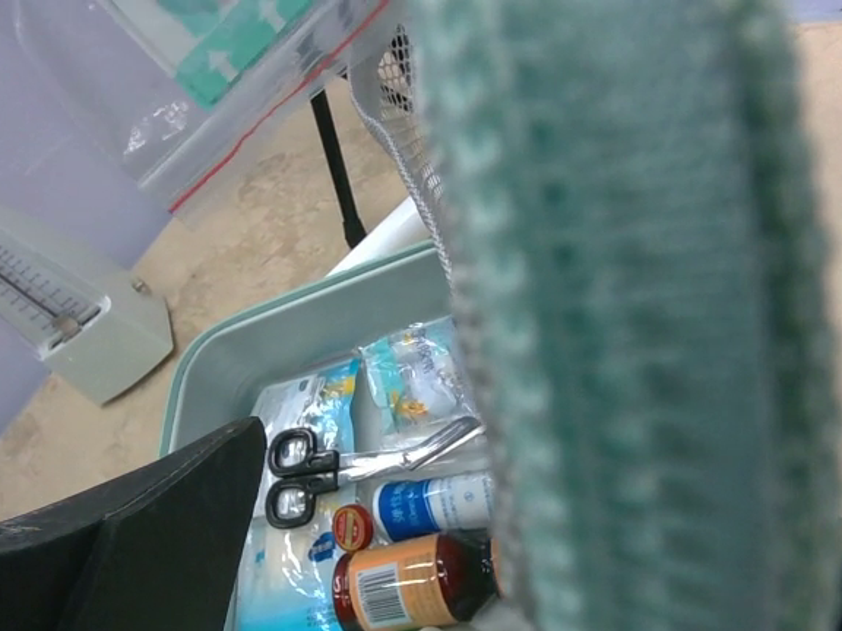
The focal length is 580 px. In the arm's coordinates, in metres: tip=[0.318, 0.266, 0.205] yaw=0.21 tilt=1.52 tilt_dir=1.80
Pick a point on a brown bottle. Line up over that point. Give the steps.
Brown bottle: at (405, 583)
Going straight down, the gripper lands at: (582, 598)
Gap right in the picture ~ -0.072 m
Gap up in the picture ~ 0.002 m
Picture right, in the arm's axes = (cos(yaw), sin(yaw)) = (cos(0.21), sin(0.21)) = (0.978, 0.208)
Picture up, in the arm's axes = (-sin(yaw), cos(yaw)) = (-0.208, 0.978)
Move = gap right * picture right + gap up * picture up = -0.072 * (0.978, 0.208) + 0.002 * (-0.208, 0.978) = (-0.071, -0.013) m
Target = tip + move = (0.318, 0.266) + (-0.071, -0.013) = (0.247, 0.253) m
Distance to move = sqrt((-0.071)**2 + (-0.013)**2) = 0.072 m
Already lined up (within 0.02 m)? 0.072 >= 0.02, so no
